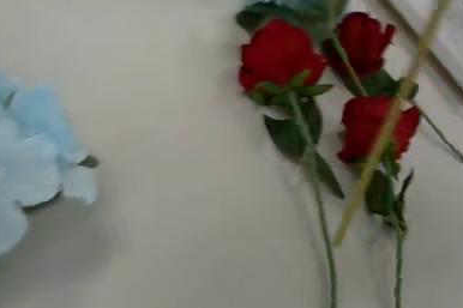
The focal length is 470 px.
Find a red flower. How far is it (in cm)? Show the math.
Location: (278, 52)
Edge pixels: (243, 57), (313, 50)
Span in the image = √((313 - 243)² + (57 - 50)²) = 70 px
Real span ≈ 6.7 cm
Depth = focal length · real span / span in the image = 470 · 6.7 / 70 = 45.0 cm
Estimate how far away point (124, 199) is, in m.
0.35
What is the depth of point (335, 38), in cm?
55.3
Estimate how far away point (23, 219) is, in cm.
22.0
